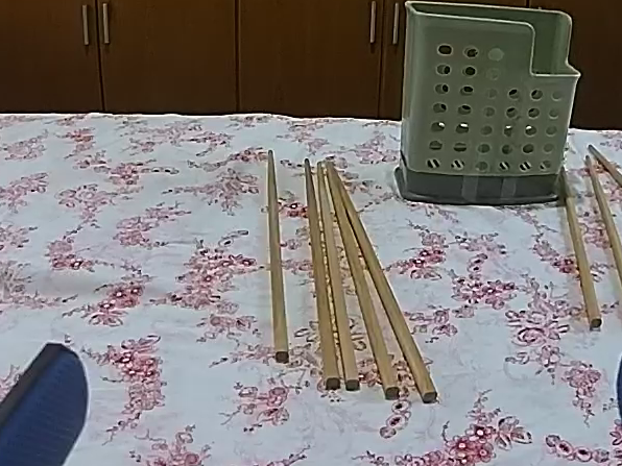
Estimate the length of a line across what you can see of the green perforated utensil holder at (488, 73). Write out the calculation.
True size ≈ 13.1 cm
Opposite edges: (402, 100), (571, 108)
Size in the image = √((571 - 402)² + (108 - 100)²) = 169 px
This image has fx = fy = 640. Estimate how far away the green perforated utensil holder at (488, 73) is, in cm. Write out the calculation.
Depth = focal length × true size / size in the image = 640 × 13.1 / 169 = 49.6 cm
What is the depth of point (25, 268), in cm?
36.0
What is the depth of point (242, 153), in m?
0.557
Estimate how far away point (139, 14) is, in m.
1.578
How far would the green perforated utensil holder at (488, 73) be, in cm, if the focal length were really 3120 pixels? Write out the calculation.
Depth = focal length × true size / size in the image = 3120 × 13.1 / 169 = 241.8 cm
